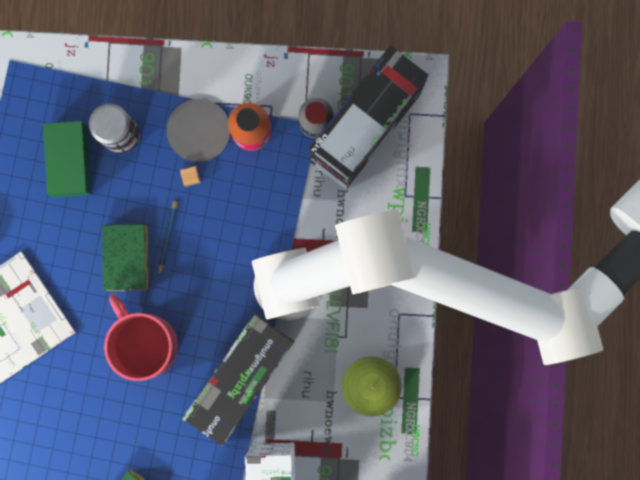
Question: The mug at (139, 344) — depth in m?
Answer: It's 2.24 meters away.

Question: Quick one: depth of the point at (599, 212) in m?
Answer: 3.06 meters, roughly.

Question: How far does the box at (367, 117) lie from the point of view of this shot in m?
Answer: I'd estimate 2.07 meters.

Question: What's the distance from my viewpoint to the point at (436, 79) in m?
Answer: 2.27 meters, roughly.

